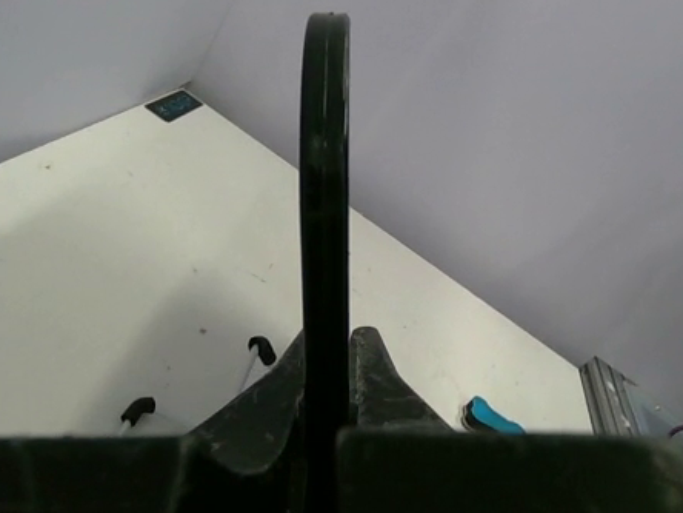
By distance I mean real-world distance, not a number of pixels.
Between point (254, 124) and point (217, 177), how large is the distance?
202 millimetres

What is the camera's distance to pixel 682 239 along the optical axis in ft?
2.688

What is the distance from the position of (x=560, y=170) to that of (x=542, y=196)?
0.144ft

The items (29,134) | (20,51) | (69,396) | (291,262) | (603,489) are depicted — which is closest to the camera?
(603,489)

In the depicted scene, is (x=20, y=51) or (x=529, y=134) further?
(x=529, y=134)

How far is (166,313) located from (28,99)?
0.215 meters

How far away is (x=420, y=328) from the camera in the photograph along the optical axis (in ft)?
2.346

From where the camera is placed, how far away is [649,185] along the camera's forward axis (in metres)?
0.798

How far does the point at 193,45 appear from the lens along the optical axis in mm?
781

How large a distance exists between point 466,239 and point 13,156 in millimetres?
587

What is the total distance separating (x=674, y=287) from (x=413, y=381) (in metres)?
0.474

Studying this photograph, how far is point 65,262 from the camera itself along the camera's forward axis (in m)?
0.473

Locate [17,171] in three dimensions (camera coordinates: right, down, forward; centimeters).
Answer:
(-27.3, -7.1, 52.0)

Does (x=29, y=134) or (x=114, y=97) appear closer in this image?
(x=29, y=134)

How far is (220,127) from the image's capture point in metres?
0.807

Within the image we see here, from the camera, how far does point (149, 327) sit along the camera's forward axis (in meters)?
0.473

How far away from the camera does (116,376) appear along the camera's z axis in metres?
0.422

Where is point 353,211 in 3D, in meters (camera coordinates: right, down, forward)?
(0.017, -0.062, 0.846)

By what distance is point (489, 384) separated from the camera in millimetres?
711

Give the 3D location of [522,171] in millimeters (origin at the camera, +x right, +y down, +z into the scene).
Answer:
(250, -117, 827)

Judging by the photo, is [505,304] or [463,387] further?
[505,304]

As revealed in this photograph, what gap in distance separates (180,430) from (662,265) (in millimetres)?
718

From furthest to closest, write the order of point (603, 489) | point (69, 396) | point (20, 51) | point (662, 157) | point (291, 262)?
point (662, 157), point (291, 262), point (20, 51), point (69, 396), point (603, 489)
